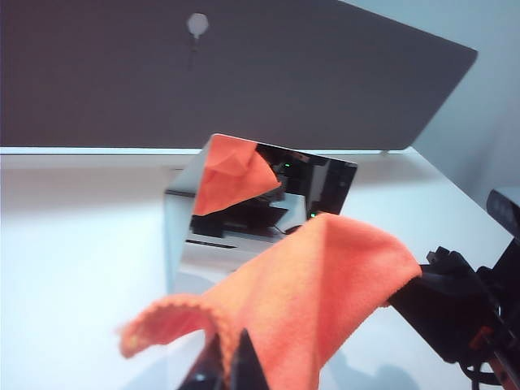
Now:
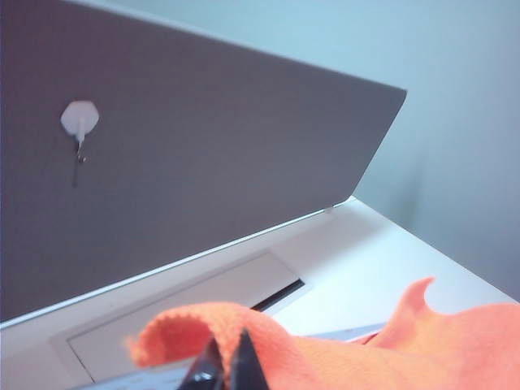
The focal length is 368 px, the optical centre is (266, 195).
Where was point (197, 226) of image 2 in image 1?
[262, 124]
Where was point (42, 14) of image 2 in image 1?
out of view
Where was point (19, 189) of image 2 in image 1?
[161, 61]
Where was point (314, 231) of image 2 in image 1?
[363, 164]
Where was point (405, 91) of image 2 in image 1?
[475, 52]
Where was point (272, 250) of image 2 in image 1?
hidden
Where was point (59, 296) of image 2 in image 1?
[171, 143]
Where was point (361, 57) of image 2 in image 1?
[458, 21]
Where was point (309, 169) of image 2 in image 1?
[363, 105]
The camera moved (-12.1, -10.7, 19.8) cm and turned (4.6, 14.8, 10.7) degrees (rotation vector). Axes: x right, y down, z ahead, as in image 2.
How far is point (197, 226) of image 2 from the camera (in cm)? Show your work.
Match in image 1: (262, 124)
Lens distortion: small
Without the rotation = (262, 124) rotated by (-4.6, -14.8, -10.7) degrees = (155, 163)
Disparity in y = 163 - 226 = -63 px
Pixels from centre = 163 - 195 = -32 px
Depth = (focal length * move down - pixels from centre * move ahead) / disparity = (368 * (-10.7) - (-32) * 19.8) / (-63) = (-3937.6 - (-633.6)) / (-63) = -3304 / (-63) = 52.4 cm
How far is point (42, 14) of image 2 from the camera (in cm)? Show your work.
Match in image 1: out of view, so can't triangulate
Depth ≈ 24.7 cm
